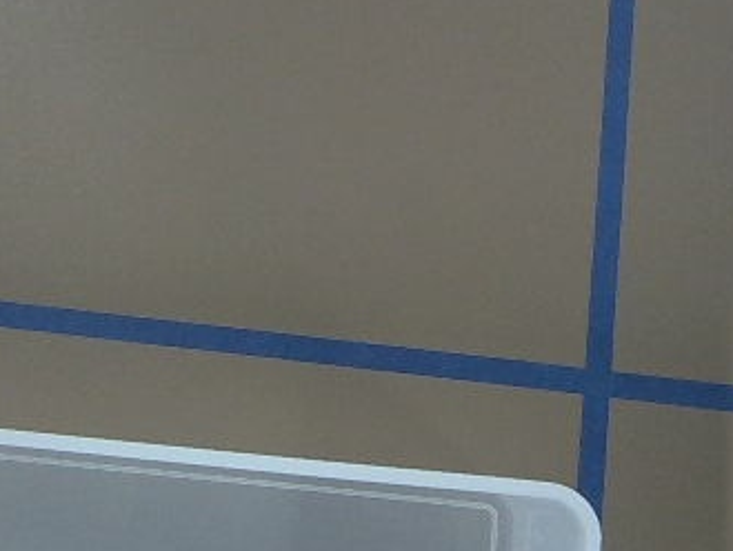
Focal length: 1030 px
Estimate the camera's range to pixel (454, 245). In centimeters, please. 40.4
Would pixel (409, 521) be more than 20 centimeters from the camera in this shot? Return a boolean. true
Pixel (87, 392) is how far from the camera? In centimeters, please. 39.6
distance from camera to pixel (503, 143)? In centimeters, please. 41.0
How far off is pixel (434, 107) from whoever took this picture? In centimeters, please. 41.1
